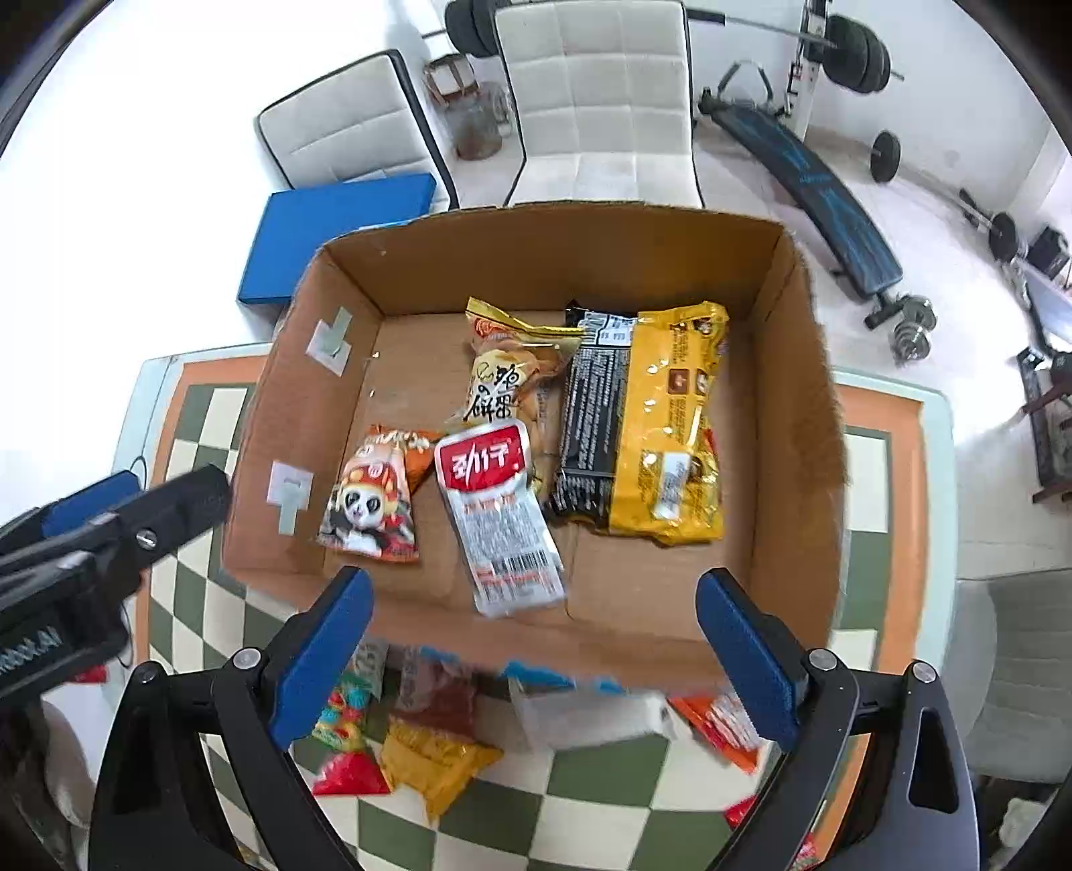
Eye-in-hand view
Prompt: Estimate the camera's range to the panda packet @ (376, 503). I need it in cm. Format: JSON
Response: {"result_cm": 26.5}

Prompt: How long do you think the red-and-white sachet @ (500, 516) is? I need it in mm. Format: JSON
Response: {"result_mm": 129}

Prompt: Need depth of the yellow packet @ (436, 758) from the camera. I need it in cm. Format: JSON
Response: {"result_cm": 22.5}

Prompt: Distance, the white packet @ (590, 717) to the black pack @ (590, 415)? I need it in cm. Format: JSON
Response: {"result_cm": 21.5}

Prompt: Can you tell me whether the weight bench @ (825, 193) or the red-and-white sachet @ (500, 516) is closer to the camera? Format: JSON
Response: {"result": "red-and-white sachet"}

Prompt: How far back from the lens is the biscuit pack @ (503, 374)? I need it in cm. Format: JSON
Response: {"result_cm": 27.1}

